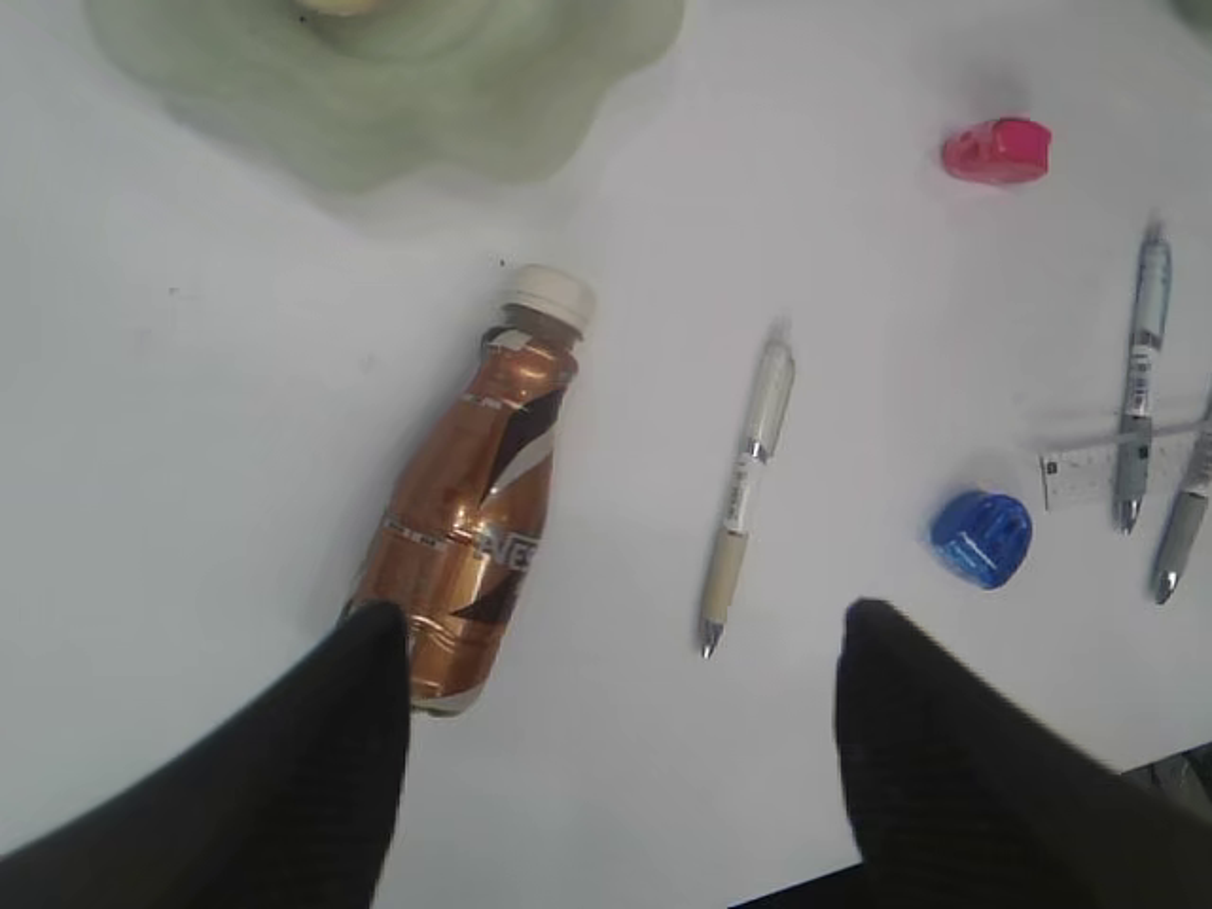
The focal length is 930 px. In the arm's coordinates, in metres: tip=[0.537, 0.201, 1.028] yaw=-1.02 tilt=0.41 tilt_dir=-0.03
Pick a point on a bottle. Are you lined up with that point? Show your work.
Bottle: pixel (461, 531)
Where the gripper would land: (478, 496)
Gap right in the picture: about -0.006 m
Gap up in the picture: about -0.012 m
Picture right, in the arm's axes = (cos(yaw), sin(yaw)) = (cos(-1.02), sin(-1.02)) = (0.523, -0.852)
Picture up, in the arm's axes = (-sin(yaw), cos(yaw)) = (0.852, 0.523)
Move = gap right * picture right + gap up * picture up = -0.006 * (0.523, -0.852) + (-0.012) * (0.852, 0.523) = (-0.013, -0.001) m
Goal = tip + move = (0.537, 0.201) + (-0.013, -0.001) = (0.524, 0.200) m
Distance to move = sqrt((-0.013)^2 + (-0.001)^2) = 0.013 m
Lined up (within 0.02 m)? 0.013 < 0.02, so yes
